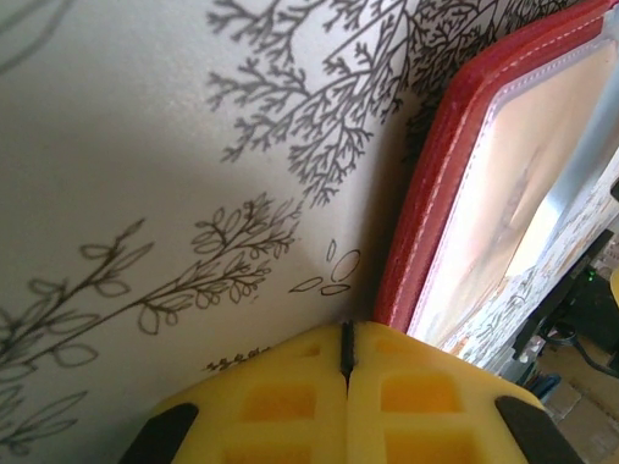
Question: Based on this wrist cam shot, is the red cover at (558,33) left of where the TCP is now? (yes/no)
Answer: no

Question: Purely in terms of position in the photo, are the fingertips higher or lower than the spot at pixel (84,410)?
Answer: In the photo, the fingertips appear higher than the spot at pixel (84,410).

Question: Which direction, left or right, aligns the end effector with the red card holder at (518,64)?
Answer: Should be right.

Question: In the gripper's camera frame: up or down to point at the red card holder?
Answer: Shift up.

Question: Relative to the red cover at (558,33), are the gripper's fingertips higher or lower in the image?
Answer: In the image, the gripper's fingertips appear lower than the red cover at (558,33).

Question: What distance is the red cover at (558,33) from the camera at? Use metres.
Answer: 0.076 m.

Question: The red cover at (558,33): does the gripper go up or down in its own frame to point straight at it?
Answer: You'd move up.

